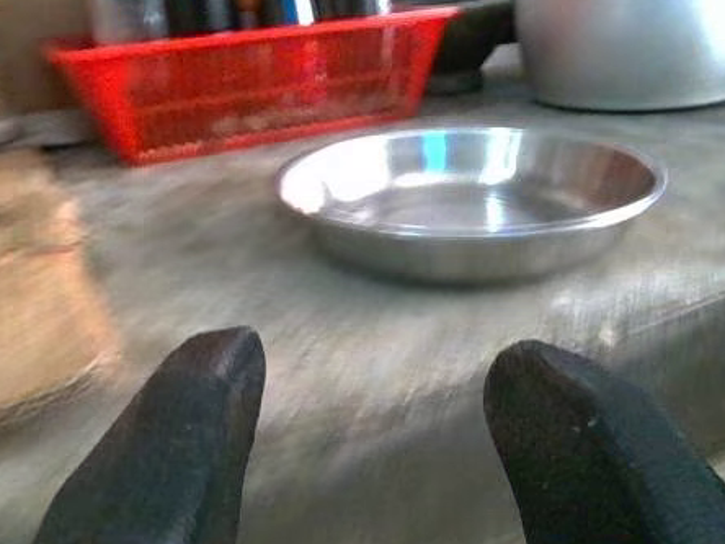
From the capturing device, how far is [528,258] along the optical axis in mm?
240

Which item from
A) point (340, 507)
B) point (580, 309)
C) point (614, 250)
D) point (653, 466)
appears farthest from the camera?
point (614, 250)

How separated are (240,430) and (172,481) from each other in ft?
0.077

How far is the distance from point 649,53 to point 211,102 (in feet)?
1.030

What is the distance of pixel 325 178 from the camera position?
330 mm

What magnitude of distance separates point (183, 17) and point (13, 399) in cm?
36.5

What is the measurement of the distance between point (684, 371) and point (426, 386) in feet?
0.352

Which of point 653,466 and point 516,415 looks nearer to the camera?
point 653,466

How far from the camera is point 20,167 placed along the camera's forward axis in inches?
17.31

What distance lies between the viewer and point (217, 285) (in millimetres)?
268

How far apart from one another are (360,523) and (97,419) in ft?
0.265

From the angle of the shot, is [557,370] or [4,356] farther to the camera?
[4,356]

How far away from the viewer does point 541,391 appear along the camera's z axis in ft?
0.284

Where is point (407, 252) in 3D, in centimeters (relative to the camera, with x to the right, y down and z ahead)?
(1.6, -0.7, 24.1)

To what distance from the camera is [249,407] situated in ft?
0.301

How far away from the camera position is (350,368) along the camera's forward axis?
20.4 cm

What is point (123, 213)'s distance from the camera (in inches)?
14.35

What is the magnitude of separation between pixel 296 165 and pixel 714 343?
191mm

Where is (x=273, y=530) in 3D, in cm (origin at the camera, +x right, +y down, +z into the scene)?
(-2.4, 7.1, 17.7)

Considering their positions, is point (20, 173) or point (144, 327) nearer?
point (144, 327)

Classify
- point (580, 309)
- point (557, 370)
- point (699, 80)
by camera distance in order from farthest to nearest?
1. point (699, 80)
2. point (580, 309)
3. point (557, 370)

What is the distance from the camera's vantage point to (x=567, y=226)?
233 millimetres

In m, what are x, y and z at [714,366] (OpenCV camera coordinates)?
(0.129, 0.035, 0.248)
